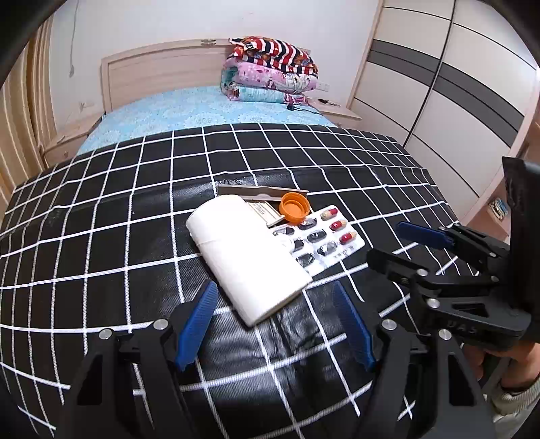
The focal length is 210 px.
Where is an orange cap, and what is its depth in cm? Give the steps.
Location: (295, 205)
Edges: (281, 197), (305, 216)
Apparent span = sqrt((305 - 281)^2 + (216 - 197)^2) = 31 px
Physical span ≈ 3.1 cm
Distance = focal length * physical span / apparent span = 210 * 3.1 / 31 = 21.0 cm
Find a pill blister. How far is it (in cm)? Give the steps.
Location: (325, 238)
Edges: (306, 217), (334, 264)
Apparent span = sqrt((334 - 306)^2 + (264 - 217)^2) = 55 px
Physical span ≈ 5.6 cm
Distance = focal length * physical span / apparent span = 210 * 5.6 / 55 = 21.4 cm
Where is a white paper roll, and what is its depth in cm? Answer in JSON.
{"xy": [255, 270], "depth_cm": 13.9}
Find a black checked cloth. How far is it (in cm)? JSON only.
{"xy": [98, 249], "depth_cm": 14.5}
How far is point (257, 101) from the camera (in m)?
1.22
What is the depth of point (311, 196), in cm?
24.1
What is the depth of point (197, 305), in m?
0.09
